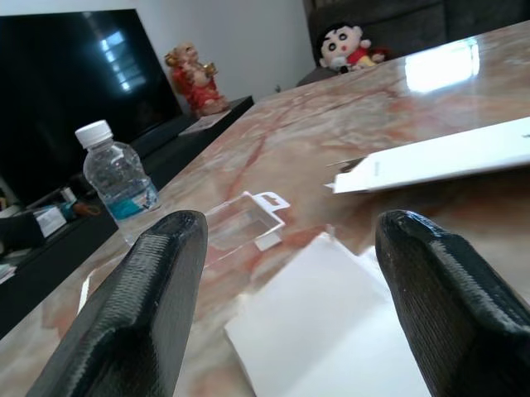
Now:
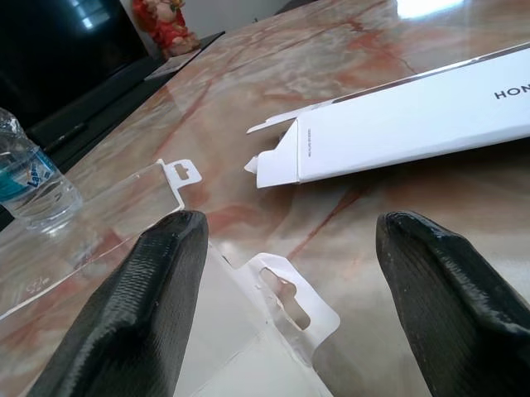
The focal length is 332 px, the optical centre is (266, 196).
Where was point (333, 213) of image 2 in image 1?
hidden
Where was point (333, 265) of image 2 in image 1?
hidden
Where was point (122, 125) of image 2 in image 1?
[186, 169]
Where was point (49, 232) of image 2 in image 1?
hidden
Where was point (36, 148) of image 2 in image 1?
[148, 179]
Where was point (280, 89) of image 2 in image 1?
[335, 141]
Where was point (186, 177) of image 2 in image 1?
[277, 204]
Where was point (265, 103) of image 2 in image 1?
[324, 152]
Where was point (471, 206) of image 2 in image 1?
[526, 219]
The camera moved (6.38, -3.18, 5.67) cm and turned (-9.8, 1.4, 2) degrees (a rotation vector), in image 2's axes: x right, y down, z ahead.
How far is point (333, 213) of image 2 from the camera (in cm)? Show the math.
Match in image 1: hidden, so can't triangulate
Depth by eye ≈ 18.9 cm
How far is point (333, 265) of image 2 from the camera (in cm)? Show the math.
Match in image 1: hidden, so can't triangulate
Depth by eye ≈ 16.1 cm
